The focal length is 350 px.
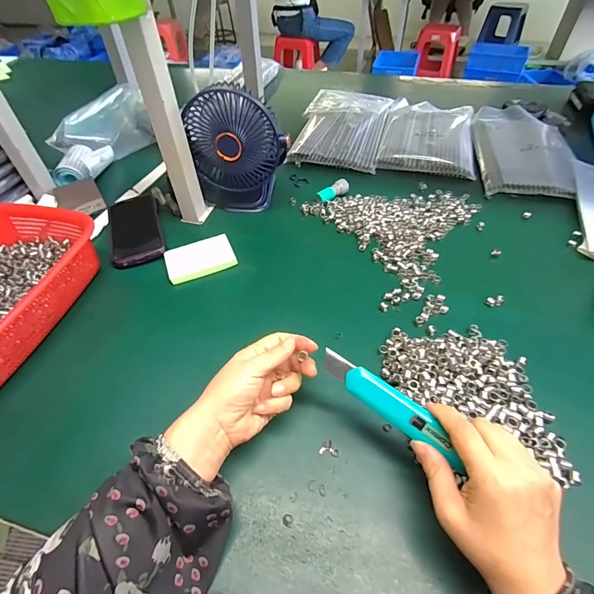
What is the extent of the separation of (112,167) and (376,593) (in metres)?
0.824

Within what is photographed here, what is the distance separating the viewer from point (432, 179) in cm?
67.0

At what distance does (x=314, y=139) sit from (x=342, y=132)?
6.5 cm

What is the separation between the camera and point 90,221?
47.8 cm

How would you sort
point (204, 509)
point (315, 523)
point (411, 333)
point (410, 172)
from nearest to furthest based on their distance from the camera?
point (204, 509)
point (315, 523)
point (411, 333)
point (410, 172)

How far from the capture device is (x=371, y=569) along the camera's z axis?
275 mm

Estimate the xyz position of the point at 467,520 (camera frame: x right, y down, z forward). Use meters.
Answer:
(0.113, 0.148, 0.234)

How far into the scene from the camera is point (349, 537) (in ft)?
0.953

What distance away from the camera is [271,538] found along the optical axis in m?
0.292

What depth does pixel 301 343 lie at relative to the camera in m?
0.340

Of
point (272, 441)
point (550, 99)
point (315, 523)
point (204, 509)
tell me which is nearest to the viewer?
point (204, 509)

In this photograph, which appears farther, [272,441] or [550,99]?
[550,99]

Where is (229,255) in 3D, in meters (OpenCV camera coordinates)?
(-0.100, -0.062, 0.523)

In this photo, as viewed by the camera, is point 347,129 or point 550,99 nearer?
point 347,129

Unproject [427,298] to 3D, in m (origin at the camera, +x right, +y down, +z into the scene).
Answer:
(0.169, 0.002, 0.458)

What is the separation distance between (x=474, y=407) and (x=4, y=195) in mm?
787

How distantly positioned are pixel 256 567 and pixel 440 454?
0.559 feet

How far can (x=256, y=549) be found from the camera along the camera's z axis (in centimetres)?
28.8

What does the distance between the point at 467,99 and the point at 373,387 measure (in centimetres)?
94.1

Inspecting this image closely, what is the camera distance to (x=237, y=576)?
0.906 ft

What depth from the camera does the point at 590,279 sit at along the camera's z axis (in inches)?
19.28

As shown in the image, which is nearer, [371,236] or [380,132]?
[371,236]

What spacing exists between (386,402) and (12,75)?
1.746 metres
